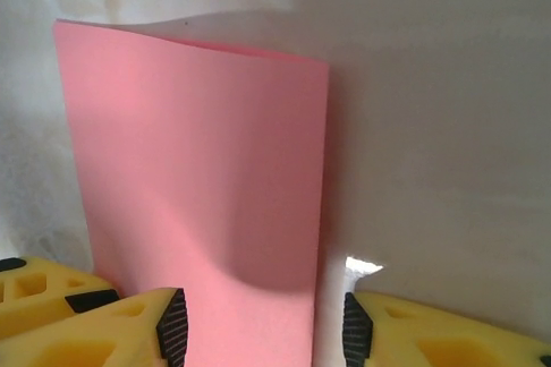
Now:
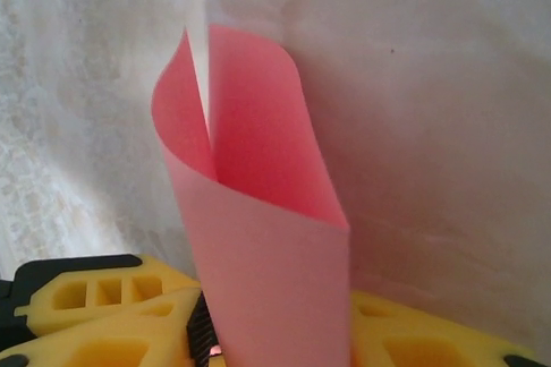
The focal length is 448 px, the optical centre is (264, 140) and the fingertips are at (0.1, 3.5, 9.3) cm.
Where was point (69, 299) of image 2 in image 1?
out of view
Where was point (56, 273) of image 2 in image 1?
out of view
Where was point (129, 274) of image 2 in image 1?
[12, 276]
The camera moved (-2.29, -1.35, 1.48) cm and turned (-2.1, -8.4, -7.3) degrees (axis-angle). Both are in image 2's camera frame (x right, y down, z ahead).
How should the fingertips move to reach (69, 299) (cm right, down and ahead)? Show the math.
Same point in image 1: out of view, so can't triangulate
Depth ≈ 14.3 cm
Right of the camera = (x - centre x) × depth / focal length = (69 - 264) × 14.3 / 448 = -6.2 cm
Down from the camera = (y - centre y) × depth / focal length = (299 - 140) × 14.3 / 448 = 5.1 cm
From the fingertips = (right, down, depth) - fingertips = (-6.2, 5.1, 14.3) - (0.1, 3.5, 9.3) = (-6.3, 1.6, 5.0) cm
Between the fingers? no
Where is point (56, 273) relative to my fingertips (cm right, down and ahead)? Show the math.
Same point in image 1: out of view, so can't triangulate
Depth ≈ 14.6 cm
Right of the camera = (x - centre x) × depth / focal length = (56 - 264) × 14.6 / 448 = -6.8 cm
Down from the camera = (y - centre y) × depth / focal length = (273 - 140) × 14.6 / 448 = 4.3 cm
From the fingertips = (right, down, depth) - fingertips = (-6.8, 4.3, 14.6) - (0.1, 3.5, 9.3) = (-6.9, 0.8, 5.3) cm
Between the fingers? no
